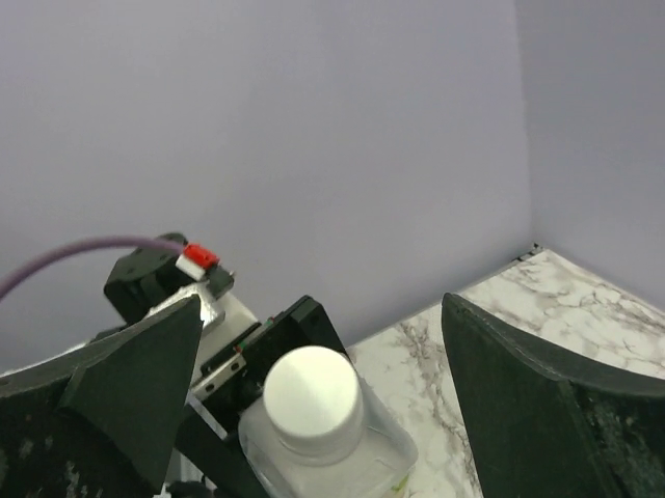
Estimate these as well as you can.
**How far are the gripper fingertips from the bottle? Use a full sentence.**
The gap from the gripper tips to the bottle is around 5.0 centimetres.

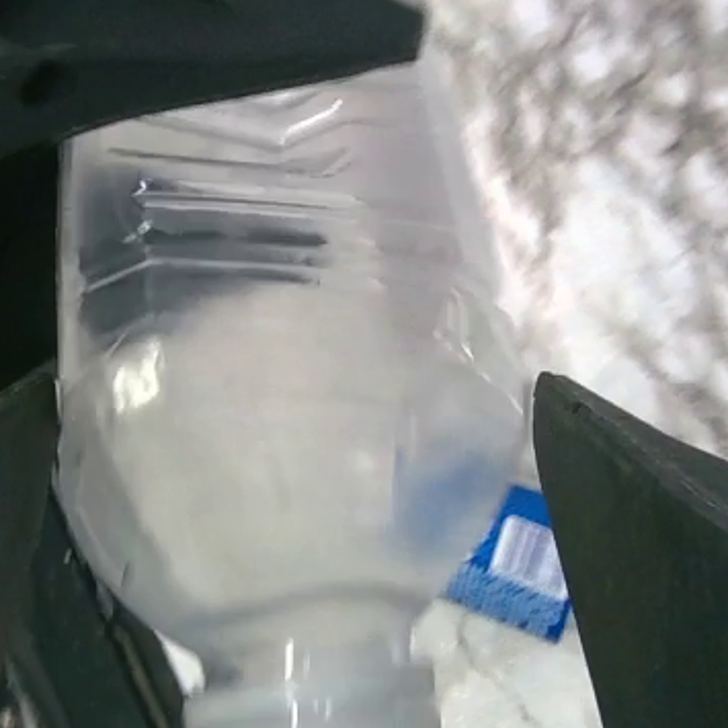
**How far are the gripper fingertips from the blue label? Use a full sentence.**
The gap from the gripper tips to the blue label is around 23.7 centimetres.

